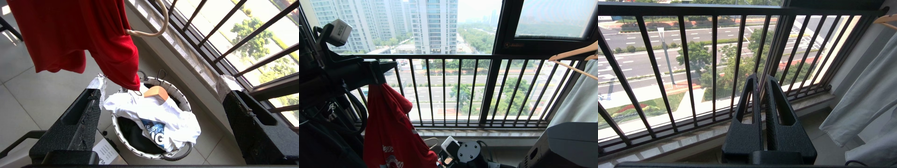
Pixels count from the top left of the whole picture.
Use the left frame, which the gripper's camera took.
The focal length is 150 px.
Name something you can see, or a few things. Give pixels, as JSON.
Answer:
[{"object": "laundry basket", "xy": [179, 97]}]

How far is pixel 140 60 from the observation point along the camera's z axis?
117.7 cm

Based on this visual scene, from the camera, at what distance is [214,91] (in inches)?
35.40
